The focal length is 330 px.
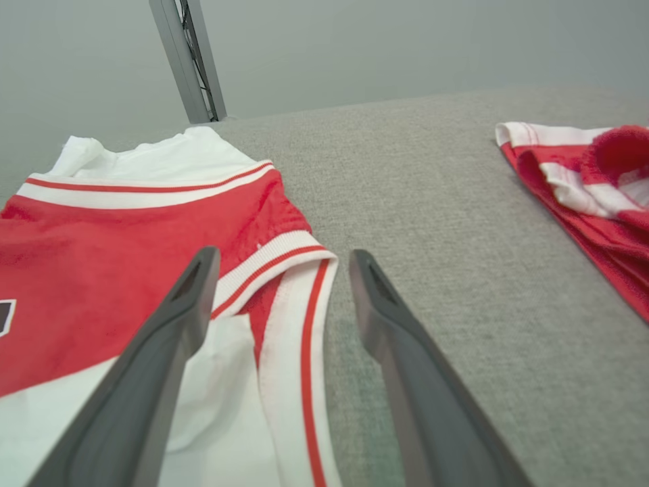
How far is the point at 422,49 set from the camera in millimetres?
549

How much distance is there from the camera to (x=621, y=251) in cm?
13.9

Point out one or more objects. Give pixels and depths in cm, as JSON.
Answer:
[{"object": "crumpled cloth", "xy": [634, 223], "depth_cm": 14.7}]

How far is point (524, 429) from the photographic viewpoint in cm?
10.4

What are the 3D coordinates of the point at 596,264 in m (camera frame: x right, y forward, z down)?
(0.112, 0.146, 0.009)

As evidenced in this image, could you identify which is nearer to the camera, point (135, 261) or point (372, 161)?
point (135, 261)

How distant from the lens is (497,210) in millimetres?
174

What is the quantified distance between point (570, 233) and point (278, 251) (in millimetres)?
131

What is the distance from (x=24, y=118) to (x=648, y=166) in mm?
791

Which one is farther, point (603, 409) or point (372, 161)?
point (372, 161)

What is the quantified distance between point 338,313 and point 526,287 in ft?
0.249

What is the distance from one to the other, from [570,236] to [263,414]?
15.2 cm

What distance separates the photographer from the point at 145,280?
14.0 cm

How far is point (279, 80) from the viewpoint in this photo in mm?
555

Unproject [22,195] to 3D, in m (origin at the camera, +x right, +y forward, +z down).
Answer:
(-0.172, 0.167, -0.027)

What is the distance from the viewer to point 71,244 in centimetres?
15.0

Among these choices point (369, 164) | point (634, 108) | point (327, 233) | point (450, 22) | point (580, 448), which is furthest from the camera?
point (450, 22)

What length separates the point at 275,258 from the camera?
0.136 meters
